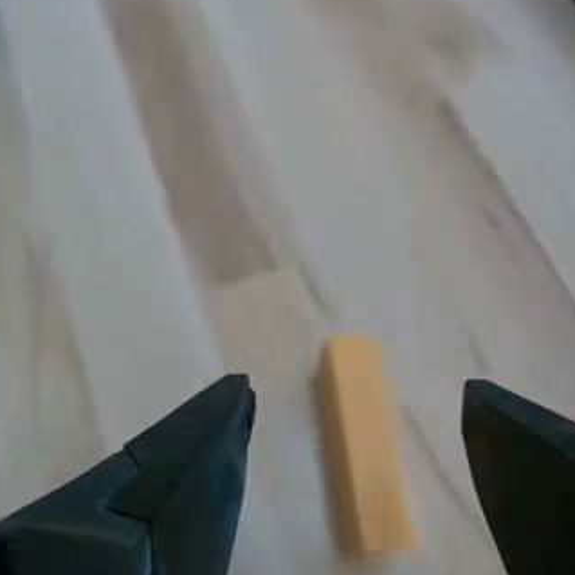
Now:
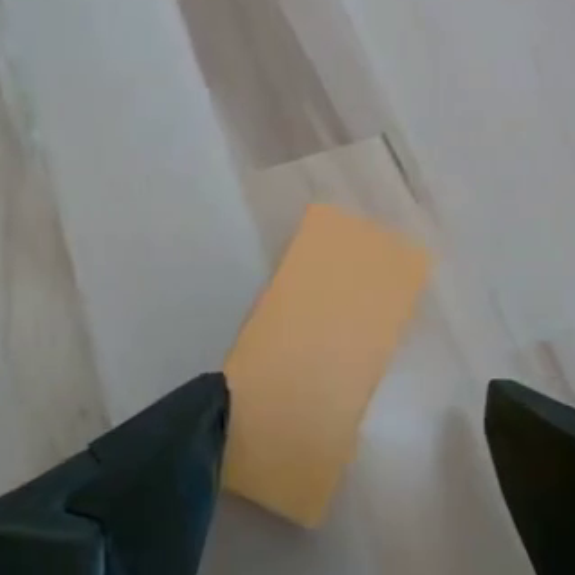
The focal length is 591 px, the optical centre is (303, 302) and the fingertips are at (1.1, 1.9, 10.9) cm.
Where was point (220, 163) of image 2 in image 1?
[184, 283]
